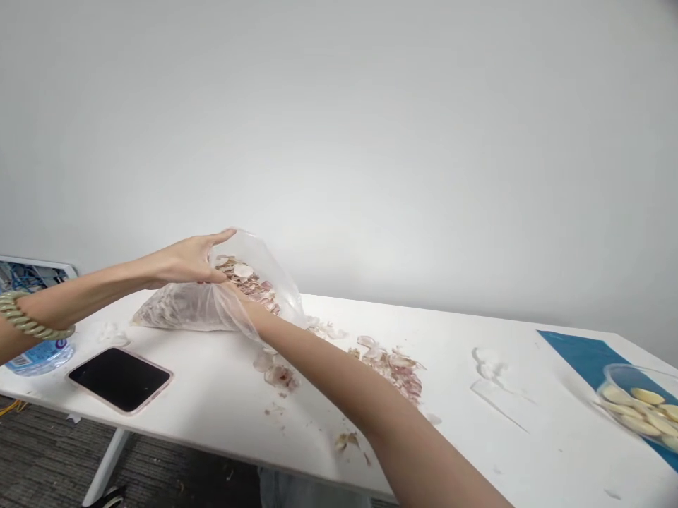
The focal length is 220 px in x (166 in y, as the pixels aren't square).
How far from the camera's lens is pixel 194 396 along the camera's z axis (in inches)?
11.29

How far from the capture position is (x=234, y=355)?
0.361m

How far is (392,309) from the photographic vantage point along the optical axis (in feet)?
1.983

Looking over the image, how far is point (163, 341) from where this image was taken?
1.171 ft

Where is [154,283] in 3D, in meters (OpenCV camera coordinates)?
(-0.176, 0.039, 0.180)

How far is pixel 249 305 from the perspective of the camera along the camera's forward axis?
0.304m

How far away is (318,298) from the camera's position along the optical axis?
60.1cm

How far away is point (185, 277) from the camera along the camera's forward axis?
0.189 metres

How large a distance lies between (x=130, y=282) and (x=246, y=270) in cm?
23.6

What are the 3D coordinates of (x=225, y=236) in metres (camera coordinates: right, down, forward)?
(-0.143, -0.030, 0.258)

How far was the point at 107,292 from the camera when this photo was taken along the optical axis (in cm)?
15.1

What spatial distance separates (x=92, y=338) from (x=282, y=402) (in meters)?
0.385

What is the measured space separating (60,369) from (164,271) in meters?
0.379

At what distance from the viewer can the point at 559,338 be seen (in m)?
0.602

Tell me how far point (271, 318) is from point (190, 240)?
0.556 feet

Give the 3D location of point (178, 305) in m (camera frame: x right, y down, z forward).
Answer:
(-0.255, 0.111, 0.310)

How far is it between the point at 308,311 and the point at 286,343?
0.269 metres

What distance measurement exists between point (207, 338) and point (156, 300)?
13.6cm
